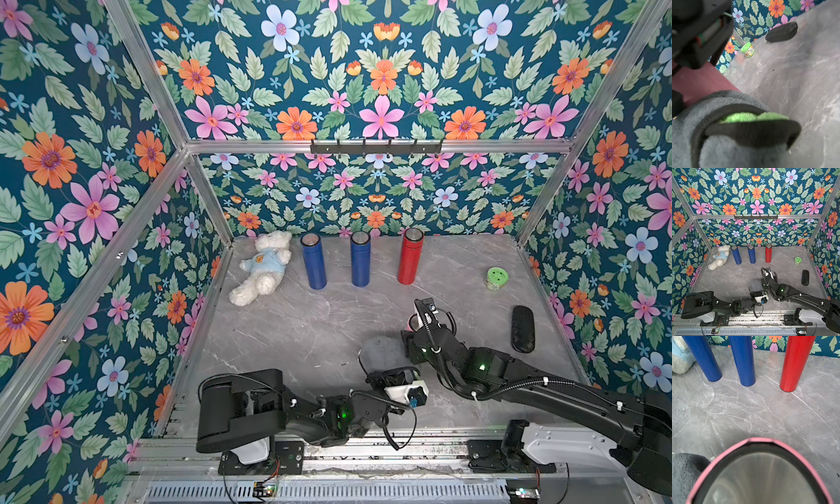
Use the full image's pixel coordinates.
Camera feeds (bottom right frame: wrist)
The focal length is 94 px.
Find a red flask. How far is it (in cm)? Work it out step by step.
Pixel: (795, 362)
Opposite edges: (784, 357), (805, 365)
Apparent span = √((805 - 784)² + (365 - 357)²) = 22 px
Real span ≈ 5.8 cm
Depth = focal length × real span / apparent span = 94 × 5.8 / 22 = 24.8 cm
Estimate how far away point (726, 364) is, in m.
0.453
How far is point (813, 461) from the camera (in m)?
0.246
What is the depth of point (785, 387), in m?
0.333
